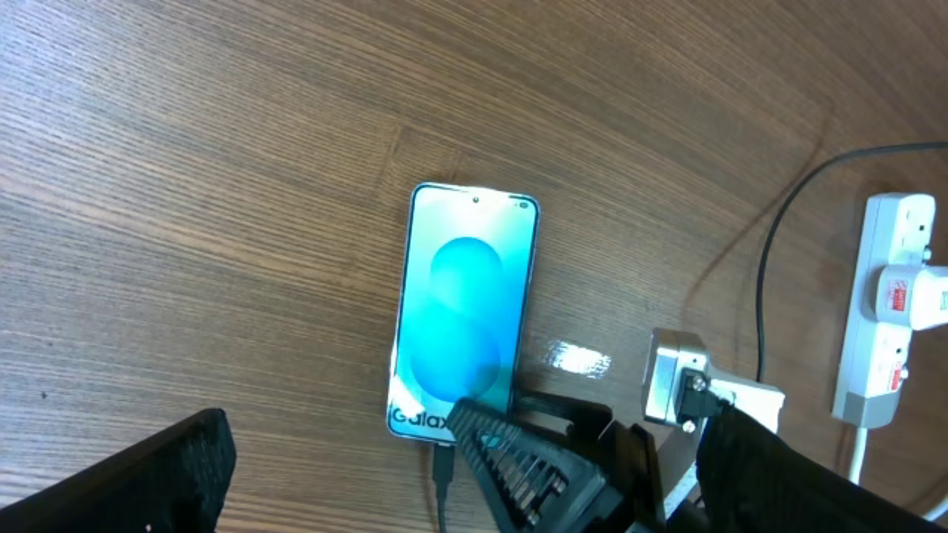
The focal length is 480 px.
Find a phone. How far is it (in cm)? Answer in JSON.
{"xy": [471, 224], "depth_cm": 26.2}
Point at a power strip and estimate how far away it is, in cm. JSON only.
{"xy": [899, 213], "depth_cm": 38.3}
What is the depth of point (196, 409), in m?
0.248
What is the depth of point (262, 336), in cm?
25.3
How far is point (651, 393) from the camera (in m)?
0.219
